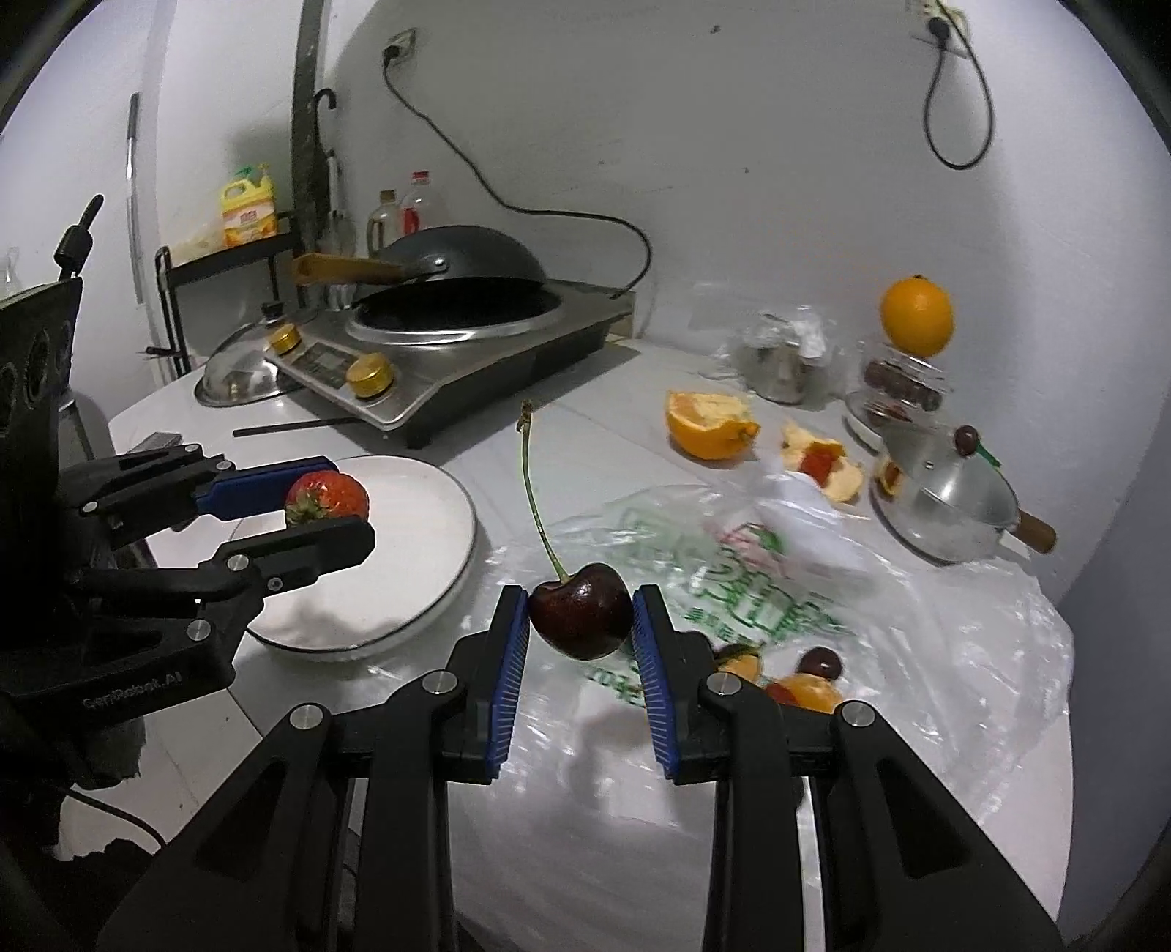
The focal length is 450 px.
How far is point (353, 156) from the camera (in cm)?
77.1
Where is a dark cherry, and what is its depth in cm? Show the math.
Pixel: (583, 616)
Edge pixels: (539, 633), (629, 597)
Size in the image = √((629 - 539)² + (633 - 597)²) = 97 px
True size ≈ 2.6 cm
Depth = focal length · true size / size in the image = 450 · 2.6 / 97 = 12.1 cm
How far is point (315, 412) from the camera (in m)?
0.462
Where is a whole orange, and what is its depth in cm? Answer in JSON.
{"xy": [916, 309], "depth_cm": 35.5}
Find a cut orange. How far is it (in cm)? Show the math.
Pixel: (709, 425)
Edge pixels: (667, 424), (759, 430)
Size in the image = √((759 - 667)² + (430 - 424)²) = 92 px
True size ≈ 8.5 cm
Depth = focal length · true size / size in the image = 450 · 8.5 / 92 = 41.6 cm
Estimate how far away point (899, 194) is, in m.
0.391
